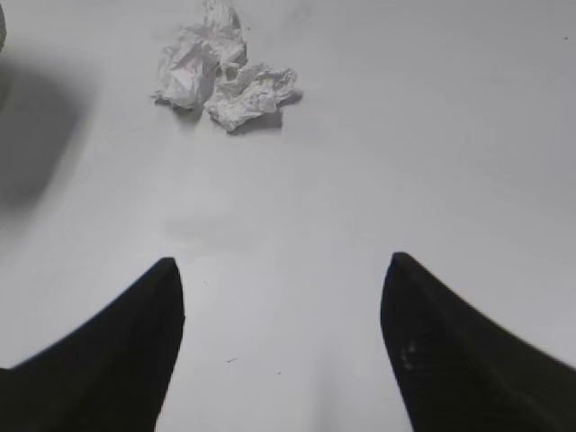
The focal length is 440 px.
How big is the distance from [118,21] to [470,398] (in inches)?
17.07

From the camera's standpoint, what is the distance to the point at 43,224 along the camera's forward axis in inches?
12.77

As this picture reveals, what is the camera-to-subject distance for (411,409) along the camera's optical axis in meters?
0.103

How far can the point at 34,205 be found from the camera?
33.1cm

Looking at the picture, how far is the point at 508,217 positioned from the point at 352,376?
162 millimetres

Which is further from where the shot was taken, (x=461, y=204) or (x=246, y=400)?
(x=461, y=204)

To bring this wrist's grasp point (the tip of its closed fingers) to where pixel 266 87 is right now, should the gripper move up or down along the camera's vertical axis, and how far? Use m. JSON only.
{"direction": "up", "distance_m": 0.112}

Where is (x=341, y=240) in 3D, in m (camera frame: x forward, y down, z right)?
(0.319, 0.030, 0.037)

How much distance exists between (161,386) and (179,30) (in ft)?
1.210

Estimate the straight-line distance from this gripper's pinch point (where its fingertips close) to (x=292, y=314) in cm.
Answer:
18.4

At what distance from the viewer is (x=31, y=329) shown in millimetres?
294

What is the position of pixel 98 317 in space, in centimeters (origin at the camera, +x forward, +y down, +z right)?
(8.8, 2.3, -3.8)

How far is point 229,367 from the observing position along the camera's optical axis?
0.284 meters

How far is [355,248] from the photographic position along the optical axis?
0.317 meters

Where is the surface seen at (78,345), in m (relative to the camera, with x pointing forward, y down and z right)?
(0.078, 0.025, -0.037)

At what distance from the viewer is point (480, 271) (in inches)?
12.19

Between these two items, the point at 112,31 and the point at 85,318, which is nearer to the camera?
the point at 85,318

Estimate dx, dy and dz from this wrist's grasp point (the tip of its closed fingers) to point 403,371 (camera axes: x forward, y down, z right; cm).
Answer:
(-1.5, 1.6, 2.8)

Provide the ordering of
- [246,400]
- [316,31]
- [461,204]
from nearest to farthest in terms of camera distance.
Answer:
[246,400] < [461,204] < [316,31]

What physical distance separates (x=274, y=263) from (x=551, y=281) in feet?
0.626

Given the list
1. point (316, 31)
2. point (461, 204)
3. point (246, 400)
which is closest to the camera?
point (246, 400)

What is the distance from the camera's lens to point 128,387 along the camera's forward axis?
0.269 feet

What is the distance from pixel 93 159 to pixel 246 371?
199 millimetres

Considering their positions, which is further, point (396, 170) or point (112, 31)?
point (112, 31)

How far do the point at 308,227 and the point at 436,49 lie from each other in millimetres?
206

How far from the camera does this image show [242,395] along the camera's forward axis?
0.277 m

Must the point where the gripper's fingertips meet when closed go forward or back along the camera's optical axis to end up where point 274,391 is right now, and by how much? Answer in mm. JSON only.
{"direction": "forward", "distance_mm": 157}
